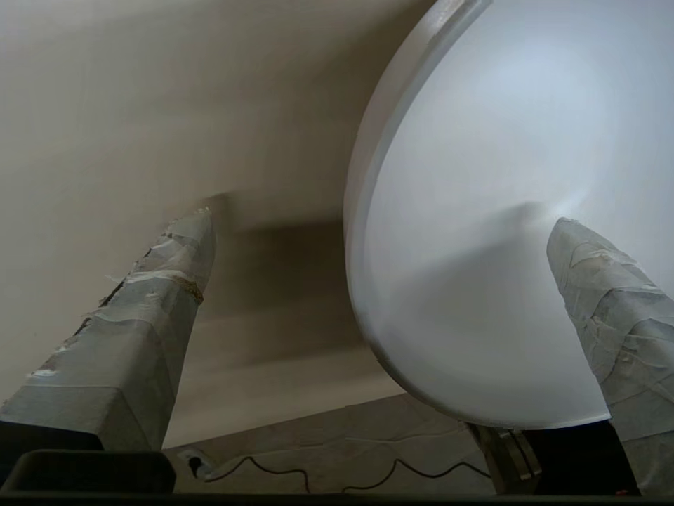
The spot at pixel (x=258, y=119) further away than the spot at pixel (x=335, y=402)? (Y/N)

N

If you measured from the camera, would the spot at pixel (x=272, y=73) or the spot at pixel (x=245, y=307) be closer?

spot at pixel (x=272, y=73)

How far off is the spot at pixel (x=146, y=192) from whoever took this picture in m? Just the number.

0.139

